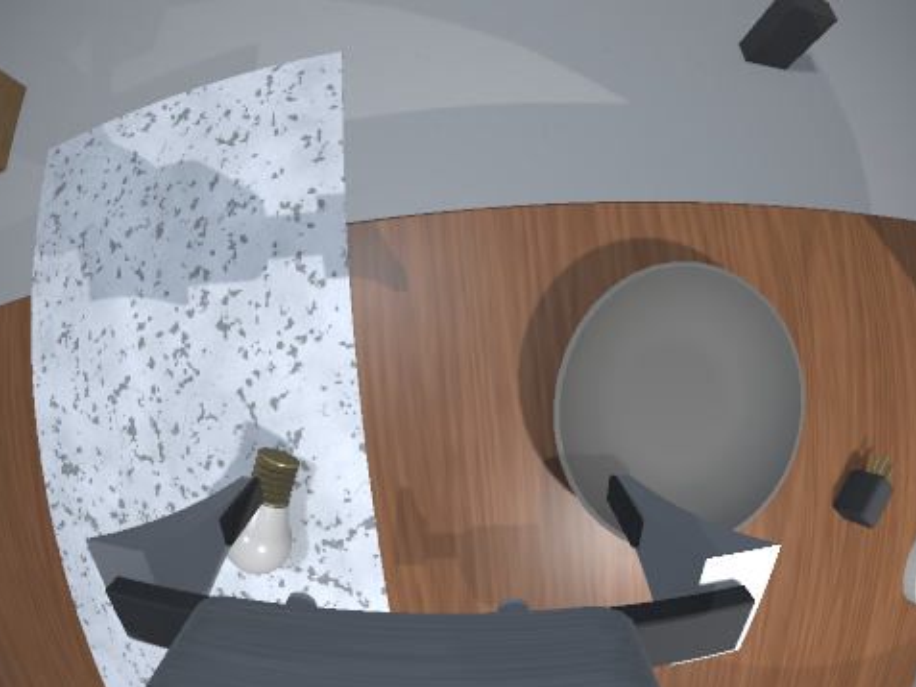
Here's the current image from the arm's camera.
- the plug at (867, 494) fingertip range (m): 0.314
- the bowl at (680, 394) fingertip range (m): 0.194
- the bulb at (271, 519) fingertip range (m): 0.147
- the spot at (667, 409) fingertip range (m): 0.187
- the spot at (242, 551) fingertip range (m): 0.157
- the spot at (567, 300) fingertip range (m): 0.171
